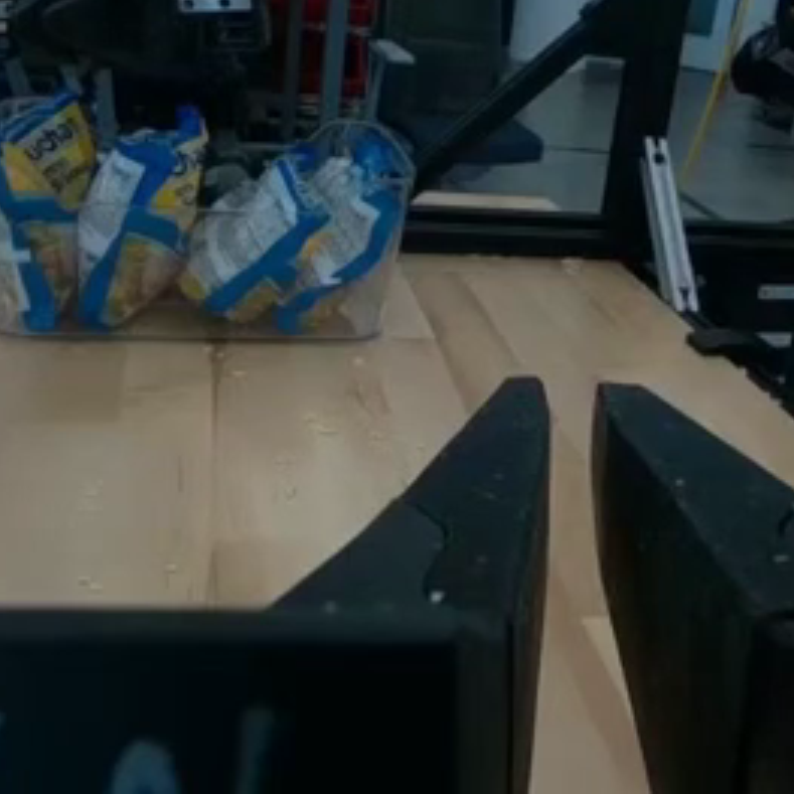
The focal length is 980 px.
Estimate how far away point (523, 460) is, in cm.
8.4
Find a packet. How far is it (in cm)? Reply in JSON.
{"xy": [143, 200], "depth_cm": 53.4}
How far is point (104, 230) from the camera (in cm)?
54.2
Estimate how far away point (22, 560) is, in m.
0.377
